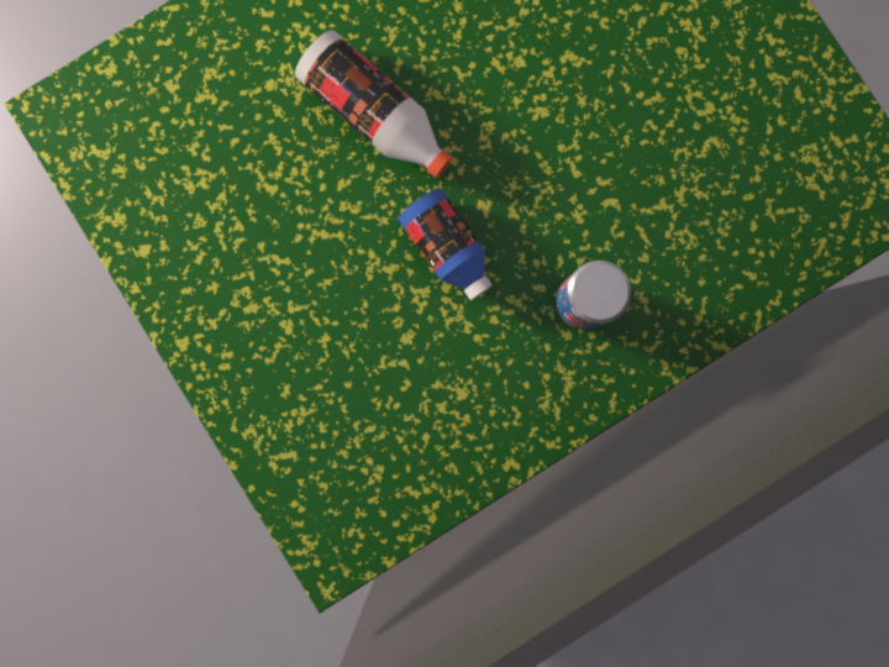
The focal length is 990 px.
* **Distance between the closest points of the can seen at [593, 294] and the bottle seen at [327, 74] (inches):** 7.4
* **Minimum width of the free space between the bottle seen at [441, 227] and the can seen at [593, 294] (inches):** 3.0
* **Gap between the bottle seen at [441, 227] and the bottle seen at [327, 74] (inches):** 0.6
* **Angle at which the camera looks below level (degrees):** 87
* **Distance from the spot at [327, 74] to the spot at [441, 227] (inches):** 8.4
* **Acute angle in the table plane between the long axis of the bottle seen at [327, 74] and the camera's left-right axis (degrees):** 42
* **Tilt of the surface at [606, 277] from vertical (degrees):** 90
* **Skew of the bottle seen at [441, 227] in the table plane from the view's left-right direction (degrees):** 56
